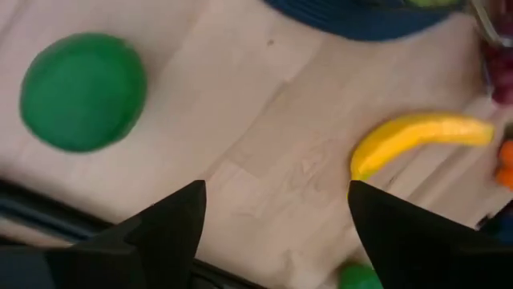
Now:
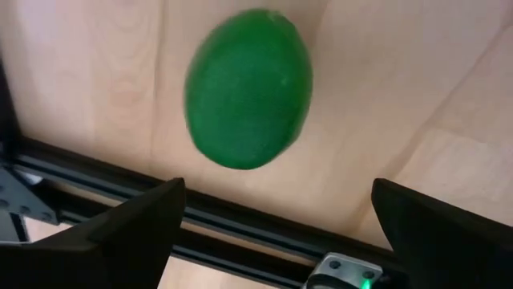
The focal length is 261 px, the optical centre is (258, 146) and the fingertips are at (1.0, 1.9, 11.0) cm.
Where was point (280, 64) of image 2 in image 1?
[121, 78]
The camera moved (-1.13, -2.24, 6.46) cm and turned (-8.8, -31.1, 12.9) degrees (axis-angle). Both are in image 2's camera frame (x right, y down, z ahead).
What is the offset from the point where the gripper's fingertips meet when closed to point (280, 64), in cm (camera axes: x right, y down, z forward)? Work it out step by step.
Match in image 1: (121, 78)
Lens distortion: small, but the parallax is too slight for a reliable depth
Depth by eye ≈ 11.3 cm
Right of the camera = (x - centre x) × depth / focal length = (280 - 258) × 11.3 / 261 = 1.0 cm
Down from the camera = (y - centre y) × depth / focal length = (64 - 146) × 11.3 / 261 = -3.6 cm
From the fingertips = (right, down, depth) - fingertips = (1.0, -3.6, 11.3) - (1.0, 1.9, 11.0) = (0.0, -5.5, 0.3) cm
Would closing now pinch that exact spot? no
